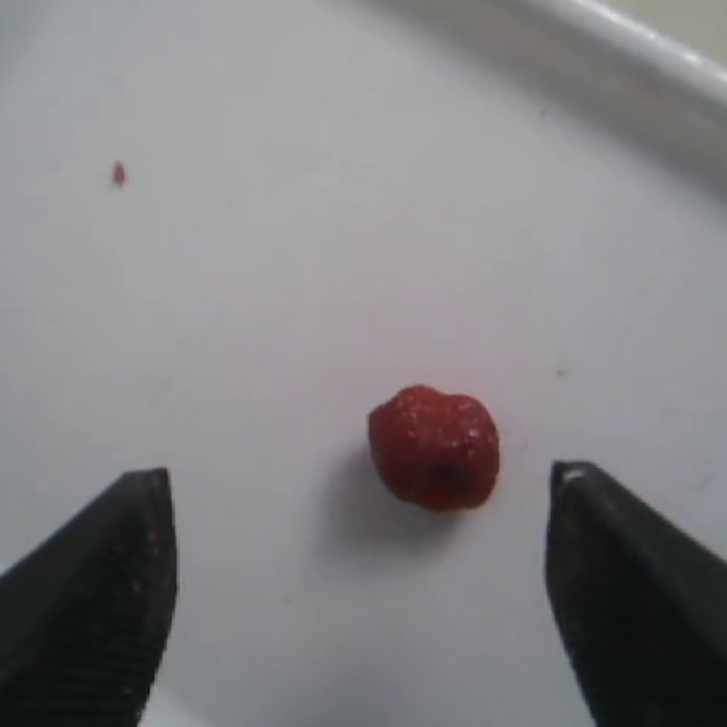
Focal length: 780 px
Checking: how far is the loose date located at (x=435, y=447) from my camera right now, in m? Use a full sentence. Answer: Looking through the camera, the loose date located at (x=435, y=447) is about 0.14 meters away.
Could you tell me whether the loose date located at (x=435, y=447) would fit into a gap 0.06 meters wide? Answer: yes
